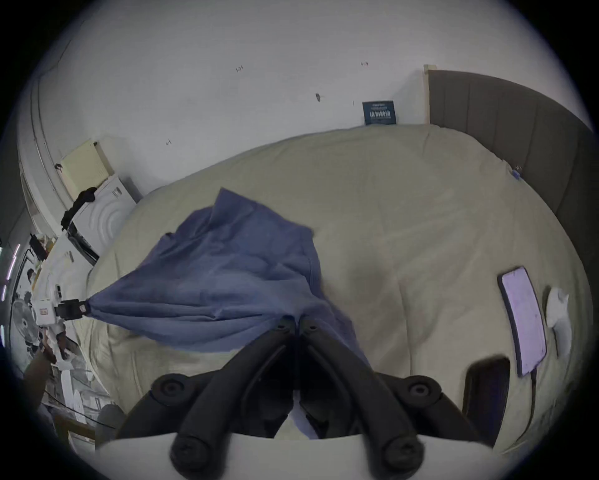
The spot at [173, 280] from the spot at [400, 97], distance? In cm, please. Approximately 117.7 cm.
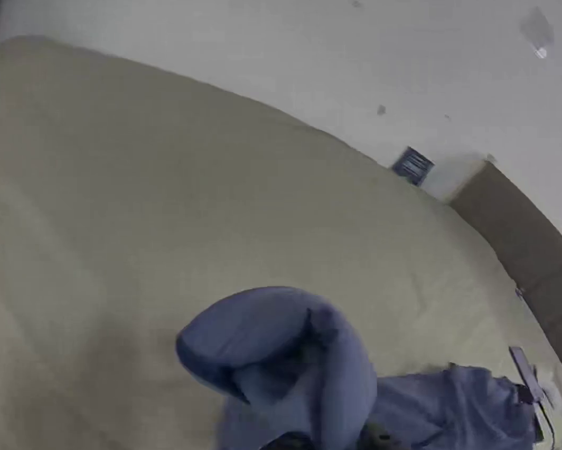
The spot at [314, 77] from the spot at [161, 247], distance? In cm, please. Approximately 90.9 cm.
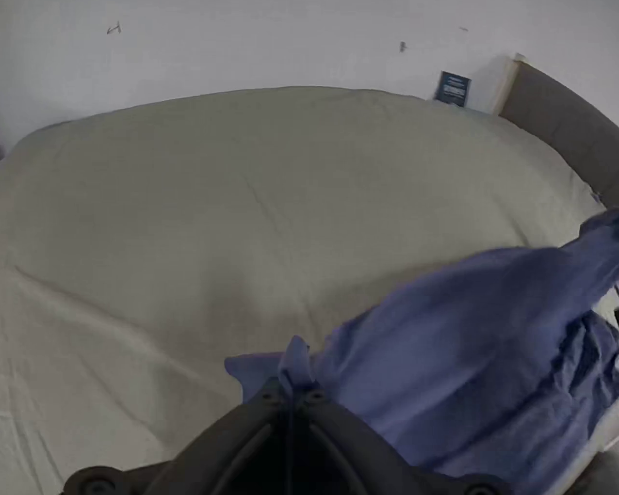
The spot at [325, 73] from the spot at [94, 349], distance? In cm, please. Approximately 99.4 cm.
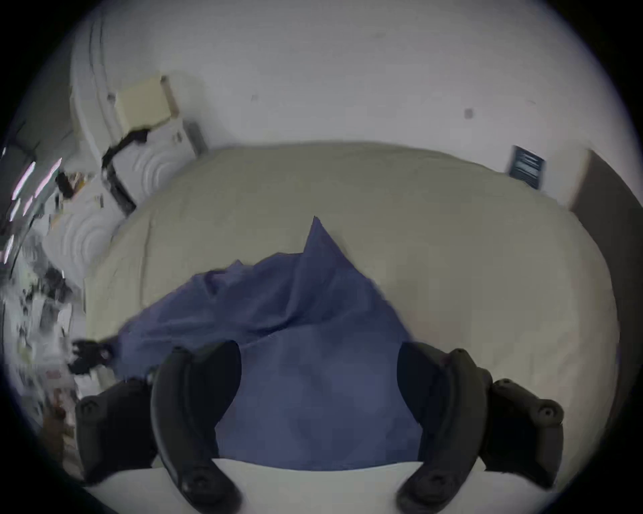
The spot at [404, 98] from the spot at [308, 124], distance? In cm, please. Approximately 44.2 cm.
